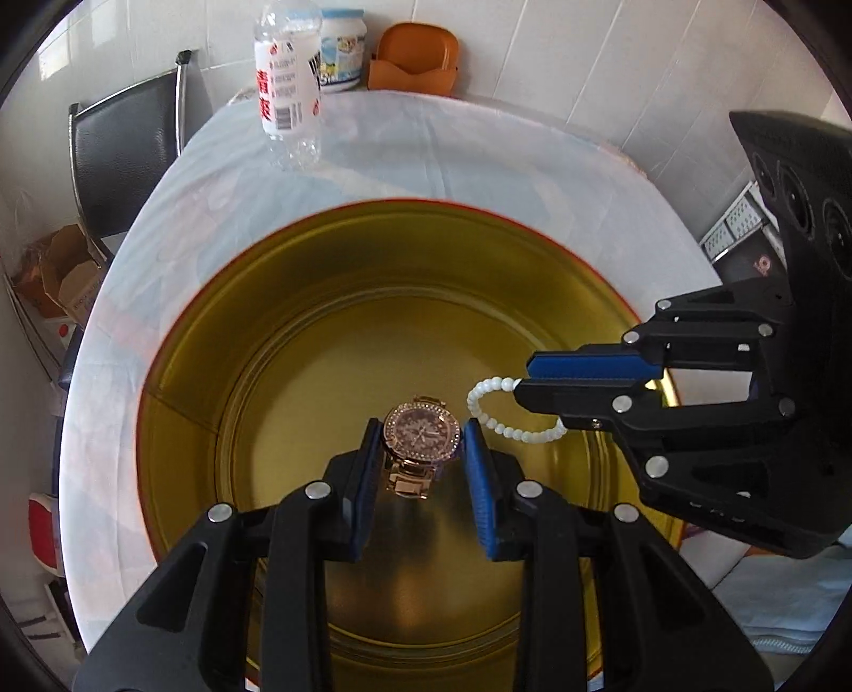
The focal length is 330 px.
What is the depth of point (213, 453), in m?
0.159
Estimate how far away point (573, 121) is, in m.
0.577
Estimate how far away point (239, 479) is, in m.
0.159
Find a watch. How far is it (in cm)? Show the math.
Pixel: (421, 433)
Edges: (421, 396), (421, 499)
Size in the image = 499 - 396 = 103 px
Real size ~ 4.0 cm
Depth = focal length * real size / size in the image = 330 * 4.0 / 103 = 12.8 cm
